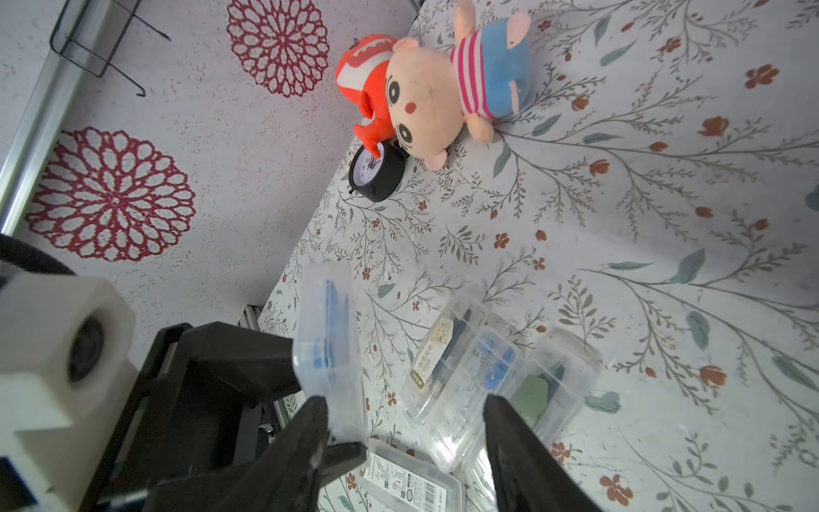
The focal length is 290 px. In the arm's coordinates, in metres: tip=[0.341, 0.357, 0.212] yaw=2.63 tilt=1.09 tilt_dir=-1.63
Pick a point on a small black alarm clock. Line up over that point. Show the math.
Small black alarm clock: pixel (376, 175)
Going straight down, the gripper lands at: (561, 409)
Error right in the picture ~ -0.178 m
Error up in the picture ~ 0.281 m
Picture right, in the arm's axes = (cos(yaw), sin(yaw)) = (cos(2.63), sin(2.63)) = (-0.872, 0.490)
Picture up, in the arm's axes = (-sin(yaw), cos(yaw)) = (-0.490, -0.872)
Move = error right * picture right + error up * picture up = -0.178 * (-0.872, 0.490) + 0.281 * (-0.490, -0.872) = (0.018, -0.332) m
New position = tip + move = (0.341, 0.357) + (0.018, -0.332) = (0.359, 0.025) m
Distance to move = sqrt(0.018**2 + (-0.332)**2) = 0.332 m
Already lined up (within 0.02 m)? 0.332 >= 0.02, so no
